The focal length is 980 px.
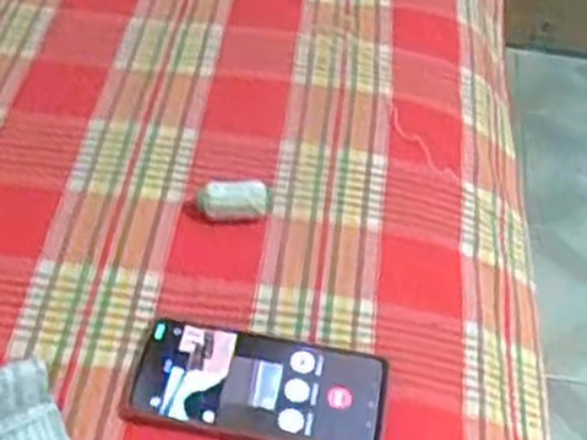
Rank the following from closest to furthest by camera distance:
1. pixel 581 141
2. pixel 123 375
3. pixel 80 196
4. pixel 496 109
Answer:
pixel 123 375 → pixel 80 196 → pixel 496 109 → pixel 581 141

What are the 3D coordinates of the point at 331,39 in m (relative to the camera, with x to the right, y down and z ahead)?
(0.035, -0.164, 0.890)

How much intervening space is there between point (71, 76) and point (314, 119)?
8.38 inches

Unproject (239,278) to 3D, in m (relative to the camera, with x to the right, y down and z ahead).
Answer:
(-0.039, 0.042, 0.709)

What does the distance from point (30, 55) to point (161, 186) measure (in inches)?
7.79

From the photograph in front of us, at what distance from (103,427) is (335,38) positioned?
42.9cm

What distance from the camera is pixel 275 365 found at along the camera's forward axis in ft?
2.137

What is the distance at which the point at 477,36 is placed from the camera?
3.119ft

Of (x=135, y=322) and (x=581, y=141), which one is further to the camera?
(x=581, y=141)

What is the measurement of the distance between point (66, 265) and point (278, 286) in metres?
0.151

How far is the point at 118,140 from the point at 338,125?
178mm

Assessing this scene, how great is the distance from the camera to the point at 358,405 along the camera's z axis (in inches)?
25.11

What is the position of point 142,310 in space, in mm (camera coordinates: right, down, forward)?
(-104, 62, 684)

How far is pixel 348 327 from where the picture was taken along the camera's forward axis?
0.684m

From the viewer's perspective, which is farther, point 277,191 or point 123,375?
point 277,191

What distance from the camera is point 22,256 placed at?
0.711 m

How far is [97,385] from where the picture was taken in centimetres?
64.0

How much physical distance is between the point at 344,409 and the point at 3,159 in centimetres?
33.9

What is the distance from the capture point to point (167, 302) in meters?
0.693

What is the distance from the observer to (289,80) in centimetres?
85.4

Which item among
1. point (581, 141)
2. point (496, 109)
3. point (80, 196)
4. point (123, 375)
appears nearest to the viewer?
point (123, 375)

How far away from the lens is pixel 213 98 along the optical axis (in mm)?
840
